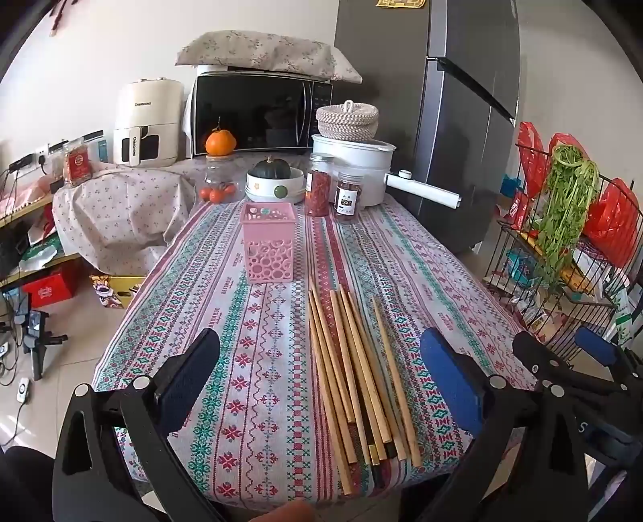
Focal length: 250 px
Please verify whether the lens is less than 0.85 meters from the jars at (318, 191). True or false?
true

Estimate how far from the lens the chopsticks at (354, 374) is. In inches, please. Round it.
9 inches

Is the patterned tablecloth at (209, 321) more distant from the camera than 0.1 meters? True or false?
true

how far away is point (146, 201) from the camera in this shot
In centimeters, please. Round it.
57 centimeters

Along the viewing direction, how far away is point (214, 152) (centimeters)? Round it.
54 centimeters

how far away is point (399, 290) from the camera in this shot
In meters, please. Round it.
0.37 meters

